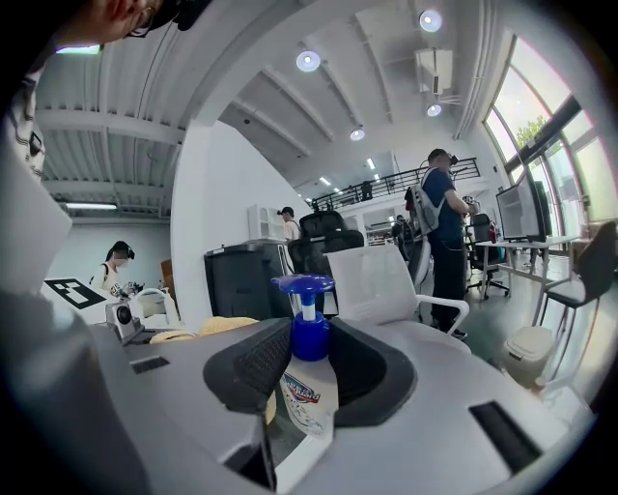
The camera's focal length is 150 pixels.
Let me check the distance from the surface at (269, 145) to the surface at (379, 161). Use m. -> 4.588
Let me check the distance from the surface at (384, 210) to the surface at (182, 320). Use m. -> 6.135
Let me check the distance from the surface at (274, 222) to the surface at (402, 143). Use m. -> 5.733
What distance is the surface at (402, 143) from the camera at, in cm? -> 437.3
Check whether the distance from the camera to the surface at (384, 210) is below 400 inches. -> Yes.
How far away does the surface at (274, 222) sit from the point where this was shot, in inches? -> 106.0
